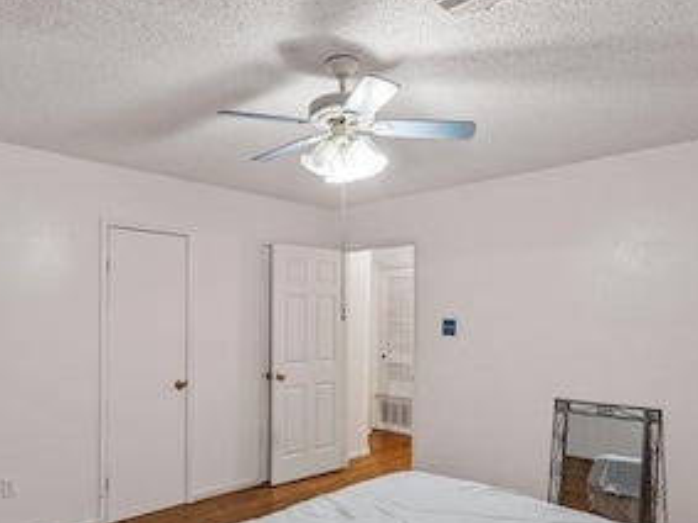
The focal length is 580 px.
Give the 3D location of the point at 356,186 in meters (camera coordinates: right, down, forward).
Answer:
(0.03, -0.55, 4.56)

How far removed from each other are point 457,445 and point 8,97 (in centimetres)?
350

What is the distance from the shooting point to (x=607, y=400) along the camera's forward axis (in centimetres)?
357

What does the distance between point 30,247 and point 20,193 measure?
1.04 feet

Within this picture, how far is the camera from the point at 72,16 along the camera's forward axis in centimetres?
192

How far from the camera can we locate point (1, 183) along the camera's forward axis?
10.7ft

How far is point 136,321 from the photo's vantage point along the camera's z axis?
385 cm

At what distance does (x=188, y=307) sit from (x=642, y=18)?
321cm

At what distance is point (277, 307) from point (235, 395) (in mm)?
777

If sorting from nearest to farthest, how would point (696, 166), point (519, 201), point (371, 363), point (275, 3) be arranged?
point (275, 3) < point (696, 166) < point (519, 201) < point (371, 363)

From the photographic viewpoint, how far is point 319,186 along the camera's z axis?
4422 mm

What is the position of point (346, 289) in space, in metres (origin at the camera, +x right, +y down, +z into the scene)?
(-0.05, 0.29, 5.24)

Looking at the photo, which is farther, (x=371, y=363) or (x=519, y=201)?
(x=371, y=363)

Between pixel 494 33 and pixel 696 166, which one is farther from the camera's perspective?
pixel 696 166

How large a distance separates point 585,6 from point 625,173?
1.92m

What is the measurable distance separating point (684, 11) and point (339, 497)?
6.87 feet

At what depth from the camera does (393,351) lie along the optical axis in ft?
23.0

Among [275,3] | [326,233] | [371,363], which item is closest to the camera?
[275,3]

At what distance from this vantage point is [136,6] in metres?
1.87

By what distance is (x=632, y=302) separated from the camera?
3.53 metres

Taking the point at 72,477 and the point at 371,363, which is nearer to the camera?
the point at 72,477

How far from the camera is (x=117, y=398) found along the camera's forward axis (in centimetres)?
370

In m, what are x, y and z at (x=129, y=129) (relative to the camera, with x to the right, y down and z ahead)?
(-1.17, -0.67, 3.07)
